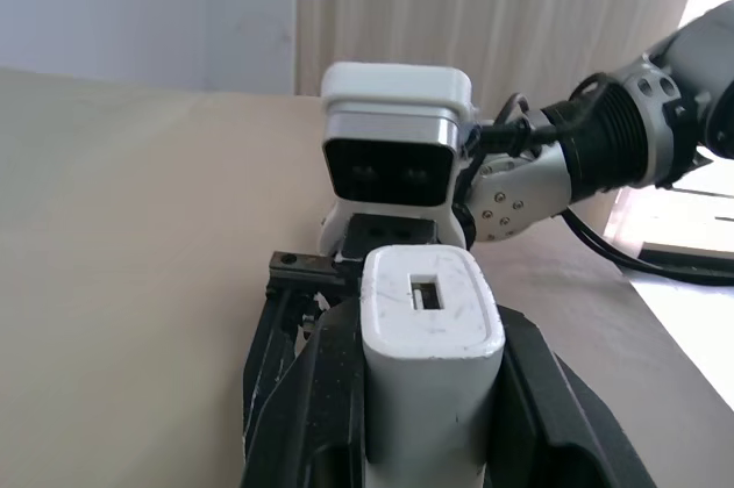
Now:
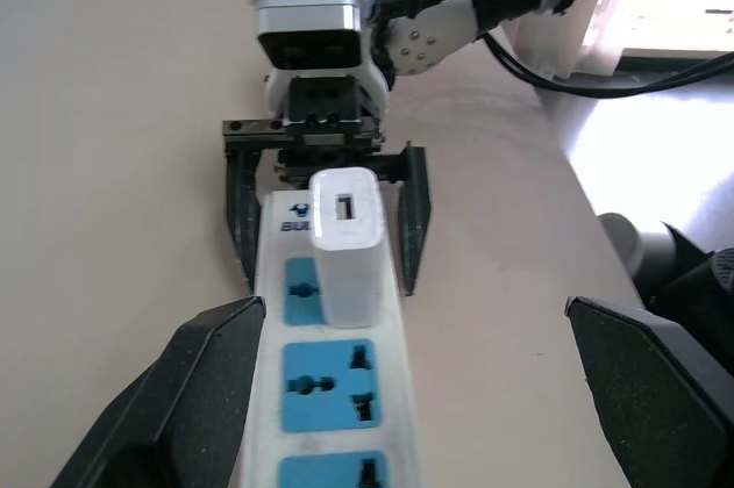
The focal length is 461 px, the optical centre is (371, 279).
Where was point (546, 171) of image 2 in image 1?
[658, 360]
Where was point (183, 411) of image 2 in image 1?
on the gripper
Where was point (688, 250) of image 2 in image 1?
out of view
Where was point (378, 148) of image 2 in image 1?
hidden
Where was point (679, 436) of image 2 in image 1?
on the gripper
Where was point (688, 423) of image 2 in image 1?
on the gripper
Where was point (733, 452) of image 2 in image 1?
on the gripper
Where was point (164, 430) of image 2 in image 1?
on the gripper
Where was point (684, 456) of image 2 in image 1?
on the gripper
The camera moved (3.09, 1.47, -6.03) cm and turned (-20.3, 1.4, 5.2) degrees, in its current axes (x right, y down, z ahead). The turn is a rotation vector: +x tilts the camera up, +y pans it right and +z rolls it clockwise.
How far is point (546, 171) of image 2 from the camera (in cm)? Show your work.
In image 1: (658, 360)
Lens distortion: small
Without the rotation = (658, 360) rotated by (20.3, -1.4, -5.2) degrees = (644, 169)
Shift in x = 644 - 546 = 98 px
Pixels from centre = 644 - 371 = 273 px
Depth = (focal length · move right - pixels from centre · move ahead) / shift = (461 · 3.09 - 273 · (-6.03)) / 98 = (1424.49 - (-1646.19)) / 98 = 3070.68 / 98 = 31.3 cm
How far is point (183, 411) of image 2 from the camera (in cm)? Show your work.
In image 1: it moves with the camera, so can't triangulate
Depth ≈ 6.3 cm
